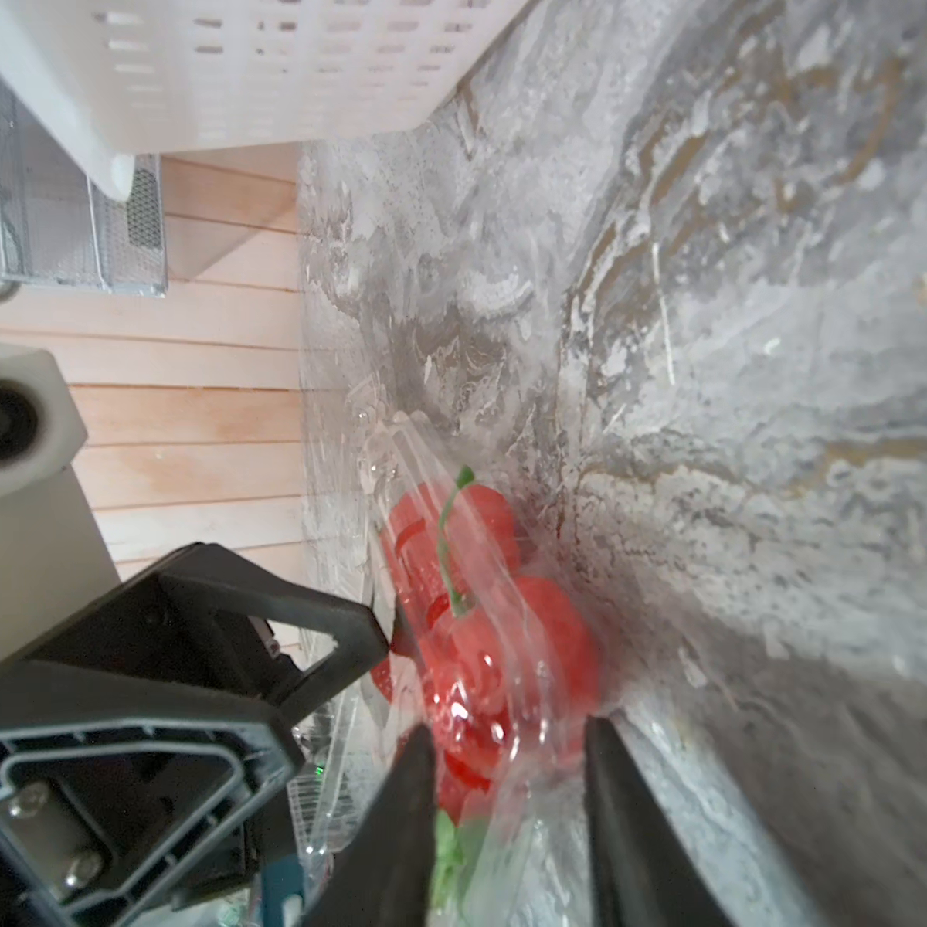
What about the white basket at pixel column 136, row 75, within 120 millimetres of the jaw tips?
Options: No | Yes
No
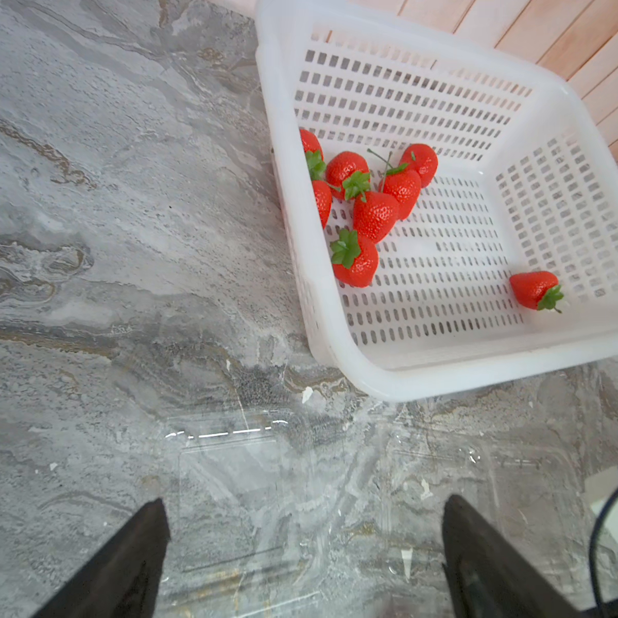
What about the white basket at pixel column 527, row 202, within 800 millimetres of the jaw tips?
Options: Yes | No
Yes
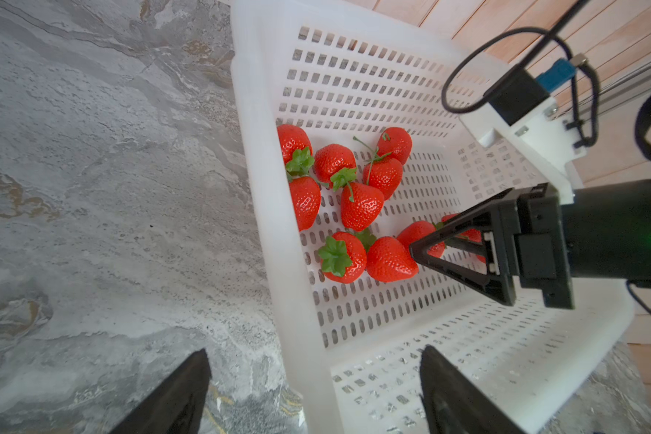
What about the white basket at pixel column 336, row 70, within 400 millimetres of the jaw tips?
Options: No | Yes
Yes
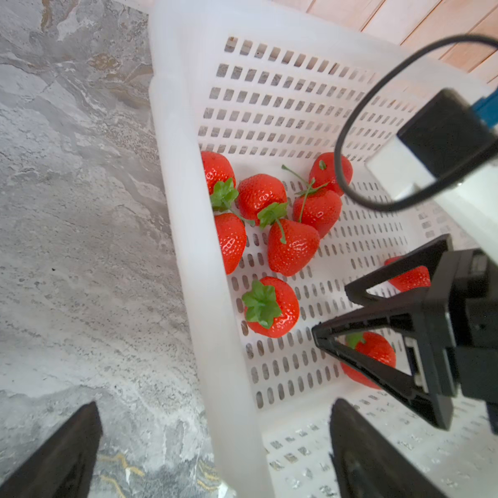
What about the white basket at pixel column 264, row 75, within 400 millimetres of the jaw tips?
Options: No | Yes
Yes
